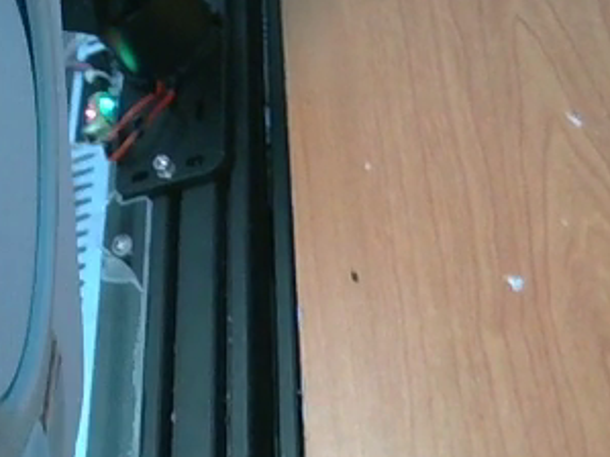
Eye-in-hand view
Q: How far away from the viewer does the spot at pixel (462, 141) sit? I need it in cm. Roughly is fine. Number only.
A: 40
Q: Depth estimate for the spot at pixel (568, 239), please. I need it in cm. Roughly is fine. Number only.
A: 35
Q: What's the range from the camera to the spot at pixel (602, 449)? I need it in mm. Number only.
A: 312
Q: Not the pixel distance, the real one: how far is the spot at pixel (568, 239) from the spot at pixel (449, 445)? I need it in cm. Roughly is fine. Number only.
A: 10
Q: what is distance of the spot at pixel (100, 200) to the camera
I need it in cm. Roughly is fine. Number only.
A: 46
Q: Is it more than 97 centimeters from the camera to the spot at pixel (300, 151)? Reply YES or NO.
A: NO
